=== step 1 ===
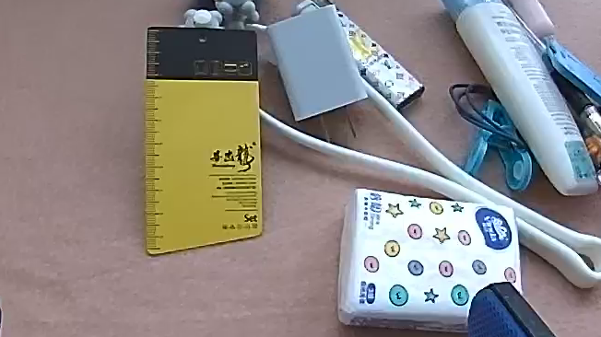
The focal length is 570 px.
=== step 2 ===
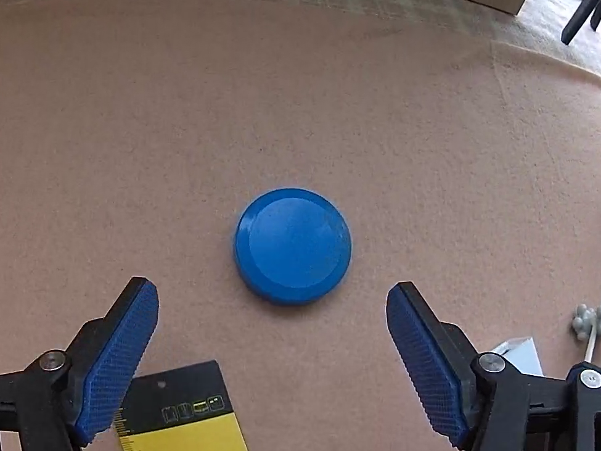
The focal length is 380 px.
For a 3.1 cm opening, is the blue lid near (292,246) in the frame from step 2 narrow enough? No.
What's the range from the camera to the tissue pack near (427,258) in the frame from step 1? 21.0 cm.
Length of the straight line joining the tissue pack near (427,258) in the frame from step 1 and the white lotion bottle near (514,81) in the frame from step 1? 10.9 cm.
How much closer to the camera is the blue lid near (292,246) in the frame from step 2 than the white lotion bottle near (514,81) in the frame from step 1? 10.3 cm.
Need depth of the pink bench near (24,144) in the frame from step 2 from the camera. 16.7 cm.
